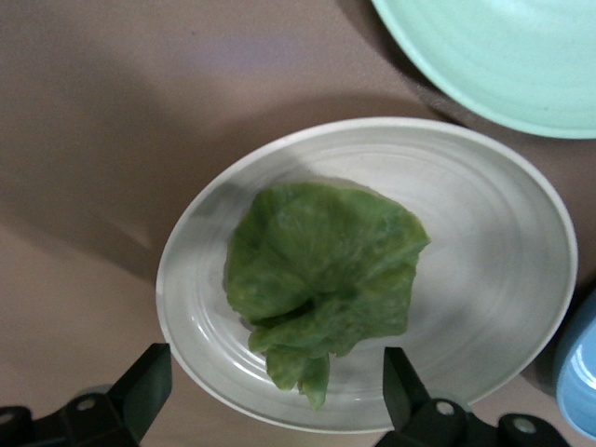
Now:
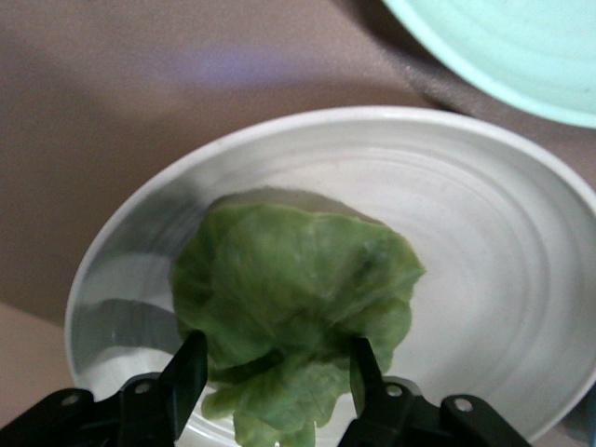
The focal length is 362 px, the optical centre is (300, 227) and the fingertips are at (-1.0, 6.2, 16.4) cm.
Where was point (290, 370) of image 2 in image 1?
[321, 313]
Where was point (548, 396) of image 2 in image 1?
[520, 346]
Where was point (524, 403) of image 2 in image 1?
[502, 354]
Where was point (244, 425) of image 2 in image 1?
[275, 361]
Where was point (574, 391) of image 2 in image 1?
[539, 340]
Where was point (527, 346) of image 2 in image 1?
[505, 306]
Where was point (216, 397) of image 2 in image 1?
[260, 334]
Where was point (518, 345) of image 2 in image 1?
[498, 305]
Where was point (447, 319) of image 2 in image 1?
[443, 282]
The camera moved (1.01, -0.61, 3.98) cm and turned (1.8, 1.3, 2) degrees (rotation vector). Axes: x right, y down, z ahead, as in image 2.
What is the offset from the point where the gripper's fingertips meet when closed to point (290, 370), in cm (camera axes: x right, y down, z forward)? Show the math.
Same point in image 1: (321, 313)
Lens distortion: small
With the camera's turn undone = (321, 313) rotated by (-1.8, -1.3, -2) degrees = (316, 324)
Parallax in y = 324 − 370 = -46 px
Pixels from centre = 324 − 227 = 97 px
Depth = (focal length × move down − pixels from centre × move ahead) / parallax = (362 × (-0.61) − 97 × 3.98) / (-46) = (-220.82 − 386.06) / (-46) = -606.88 / (-46) = 13.2 cm
Right of the camera = (x − centre x) × depth / focal length = (290 − 300) × 13.2 / 362 = -0.4 cm
Down from the camera = (y − centre y) × depth / focal length = (370 − 227) × 13.2 / 362 = 5.2 cm
From the fingertips = (right, down, depth) − fingertips = (-0.4, 5.2, 13.2) − (-1.0, 6.2, 16.4) = (0.6, -1.0, -3.2) cm
Between the fingers? maybe
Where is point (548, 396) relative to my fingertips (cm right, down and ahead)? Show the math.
Same point in image 1: (520, 346)
Lens distortion: small
With the camera's turn undone = (520, 346) rotated by (-1.8, -1.3, -2) degrees = (515, 349)
Parallax in y = 349 − 396 = -47 px
Pixels from centre = 349 − 227 = 122 px
Depth = (focal length × move down − pixels from centre × move ahead) / parallax = (362 × (-0.61) − 122 × 3.98) / (-47) = (-220.82 − 485.56) / (-47) = -706.38 / (-47) = 15.0 cm
Right of the camera ≈ 10.4 cm
Down from the camera ≈ 7.1 cm
From the fingertips = (right, down, depth) − fingertips = (10.4, 7.1, 15.0) − (-1.0, 6.2, 16.4) = (11.4, 0.9, -1.4) cm
Between the fingers? no
